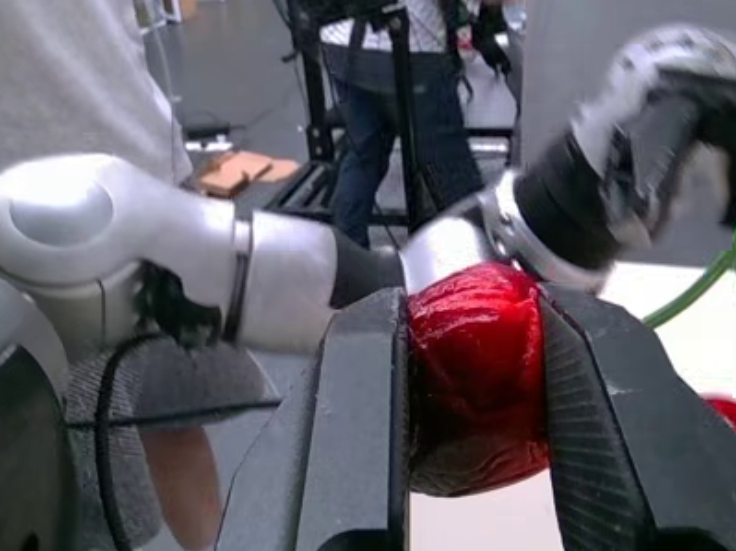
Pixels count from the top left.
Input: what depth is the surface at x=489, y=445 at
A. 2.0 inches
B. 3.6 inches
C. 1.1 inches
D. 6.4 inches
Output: B
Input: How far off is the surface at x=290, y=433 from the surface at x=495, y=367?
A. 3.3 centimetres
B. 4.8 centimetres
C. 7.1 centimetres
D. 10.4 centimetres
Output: A
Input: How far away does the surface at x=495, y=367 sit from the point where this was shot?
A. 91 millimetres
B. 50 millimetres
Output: A
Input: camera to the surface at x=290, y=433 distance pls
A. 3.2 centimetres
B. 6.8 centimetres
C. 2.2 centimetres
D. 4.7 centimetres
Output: B
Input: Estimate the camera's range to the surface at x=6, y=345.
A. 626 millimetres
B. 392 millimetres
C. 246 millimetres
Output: C
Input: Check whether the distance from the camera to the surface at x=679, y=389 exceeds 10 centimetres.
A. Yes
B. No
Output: B
